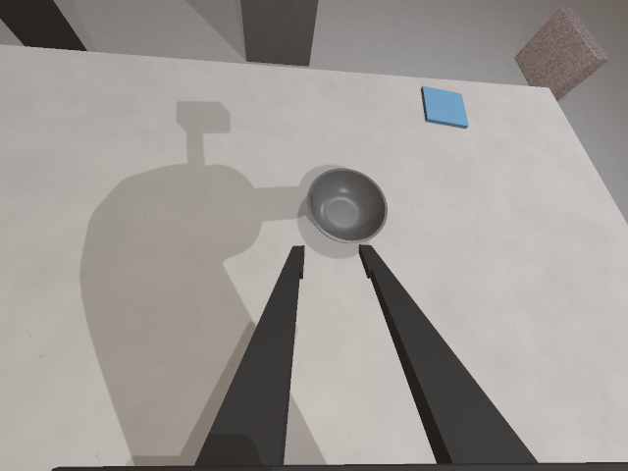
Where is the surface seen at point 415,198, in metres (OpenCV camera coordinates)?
(0.134, -0.049, 0.321)

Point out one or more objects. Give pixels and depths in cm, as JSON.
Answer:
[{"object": "tile", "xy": [444, 107], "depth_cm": 38.3}, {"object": "bowl", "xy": [346, 205], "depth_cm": 29.6}]

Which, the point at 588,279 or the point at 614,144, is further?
the point at 614,144

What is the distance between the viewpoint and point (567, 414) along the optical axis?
256mm

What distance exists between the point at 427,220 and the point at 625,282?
11.39 inches

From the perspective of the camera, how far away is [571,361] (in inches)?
10.93

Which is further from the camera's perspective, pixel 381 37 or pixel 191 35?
pixel 381 37

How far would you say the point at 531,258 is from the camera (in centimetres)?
31.8

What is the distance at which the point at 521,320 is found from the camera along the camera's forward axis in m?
0.285

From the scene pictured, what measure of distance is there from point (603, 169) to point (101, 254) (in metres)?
2.736

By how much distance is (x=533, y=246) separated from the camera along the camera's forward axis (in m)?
0.325

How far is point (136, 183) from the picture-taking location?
10.54 inches

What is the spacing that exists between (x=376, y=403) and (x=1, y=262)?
371mm

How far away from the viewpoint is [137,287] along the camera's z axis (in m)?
0.233

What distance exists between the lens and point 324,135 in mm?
332

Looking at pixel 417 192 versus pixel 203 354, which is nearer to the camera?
pixel 203 354

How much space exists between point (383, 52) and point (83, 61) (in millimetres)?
1994

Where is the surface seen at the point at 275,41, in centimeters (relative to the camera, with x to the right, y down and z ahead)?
(-22.8, -113.8, 142.6)
